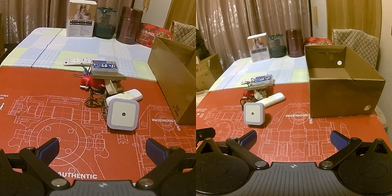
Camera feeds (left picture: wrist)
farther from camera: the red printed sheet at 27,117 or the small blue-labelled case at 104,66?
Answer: It would be the small blue-labelled case.
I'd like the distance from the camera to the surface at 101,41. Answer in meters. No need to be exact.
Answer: I'd estimate 0.70 meters.
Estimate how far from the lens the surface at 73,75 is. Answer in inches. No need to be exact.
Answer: Depth: 18 inches.
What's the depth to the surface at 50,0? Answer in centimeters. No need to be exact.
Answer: Close to 128 centimeters.
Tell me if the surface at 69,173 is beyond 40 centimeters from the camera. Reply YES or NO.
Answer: NO
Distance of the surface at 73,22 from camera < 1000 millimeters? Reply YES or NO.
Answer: YES
